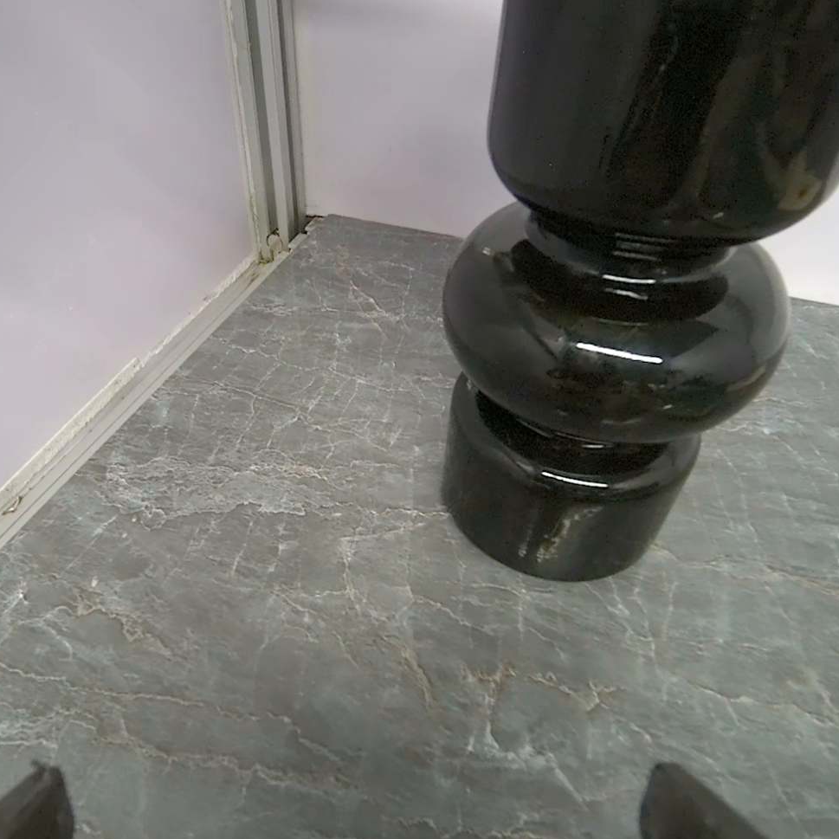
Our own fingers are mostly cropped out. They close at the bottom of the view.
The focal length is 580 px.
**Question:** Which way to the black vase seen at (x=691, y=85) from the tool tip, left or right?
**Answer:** Right

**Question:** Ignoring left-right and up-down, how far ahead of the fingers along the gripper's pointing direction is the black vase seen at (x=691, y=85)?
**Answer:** 0.072 meters

